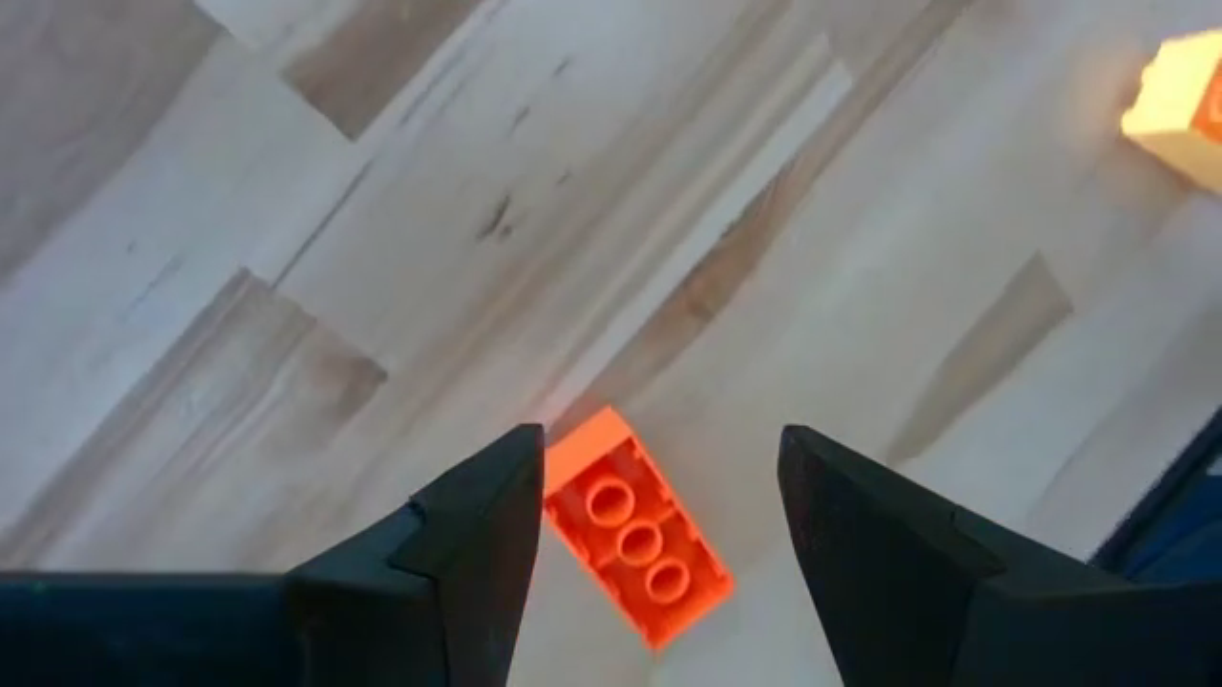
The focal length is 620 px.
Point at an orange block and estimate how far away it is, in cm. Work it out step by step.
Position in the image: (631, 533)
Edges: (564, 440), (696, 620)
Span in the image = sqrt((696 - 564)^2 + (620 - 440)^2) = 223 px
Real span: about 6.7 cm
Distance = focal length * real span / span in the image = 620 * 6.7 / 223 = 18.6 cm
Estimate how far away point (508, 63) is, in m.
0.156
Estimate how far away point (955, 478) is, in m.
0.231
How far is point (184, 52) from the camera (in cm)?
13.6
